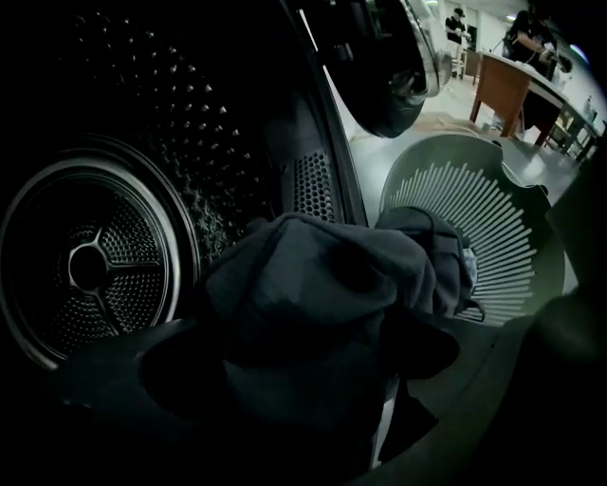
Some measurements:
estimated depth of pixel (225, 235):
325 mm
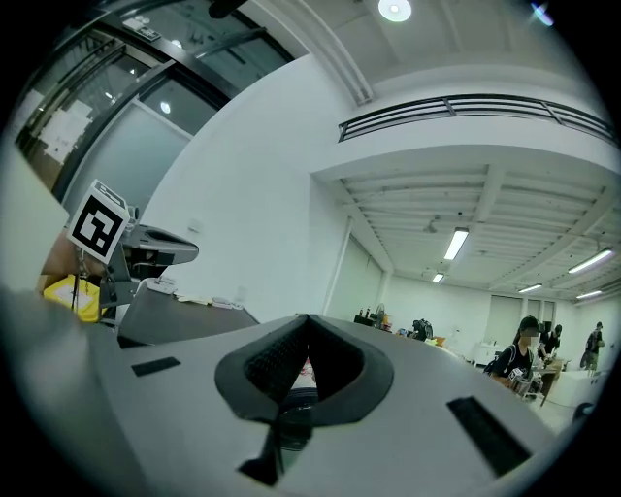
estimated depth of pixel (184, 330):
362 mm
